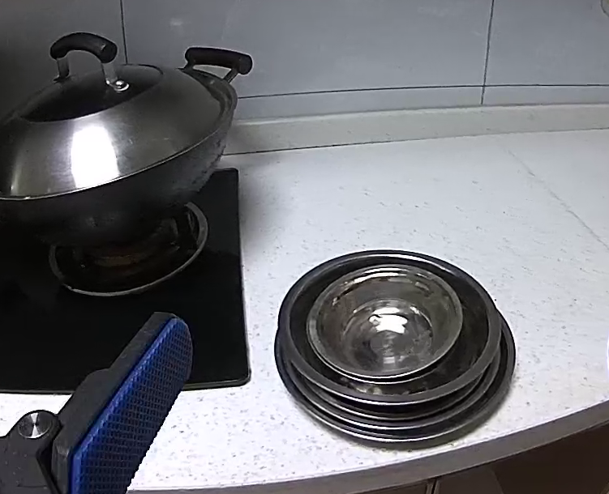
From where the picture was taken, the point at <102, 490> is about 7.8cm away.
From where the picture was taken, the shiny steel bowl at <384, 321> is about 44.2cm away.
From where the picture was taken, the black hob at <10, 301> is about 50.5cm away.
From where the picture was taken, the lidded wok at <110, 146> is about 41.7cm away.
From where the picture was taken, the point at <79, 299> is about 51.1cm away.
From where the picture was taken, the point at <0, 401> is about 39.8cm away.
